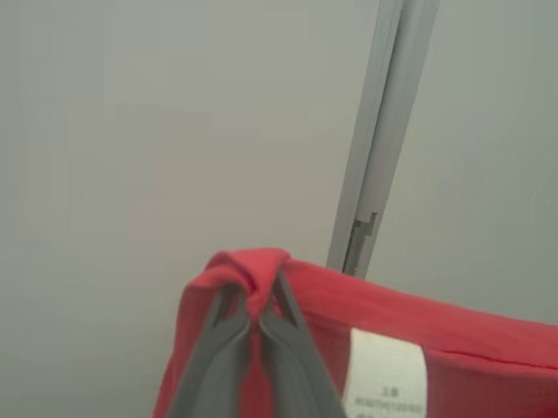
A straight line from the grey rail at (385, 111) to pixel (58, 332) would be 18.0 in long.
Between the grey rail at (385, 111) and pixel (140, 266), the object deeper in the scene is the grey rail at (385, 111).
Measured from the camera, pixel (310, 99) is 16.3 in away.
